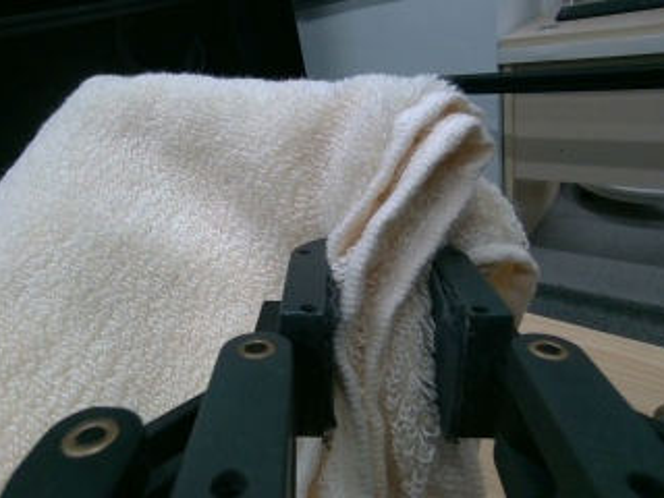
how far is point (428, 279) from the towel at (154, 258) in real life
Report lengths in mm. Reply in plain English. As the crow flies, the towel at (154, 258) to point (428, 279) is 79 mm.
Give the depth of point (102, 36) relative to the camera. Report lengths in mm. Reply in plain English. The range from the camera to point (102, 36) is 1174 mm.
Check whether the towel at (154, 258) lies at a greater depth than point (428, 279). yes
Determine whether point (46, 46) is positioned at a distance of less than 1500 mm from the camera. yes
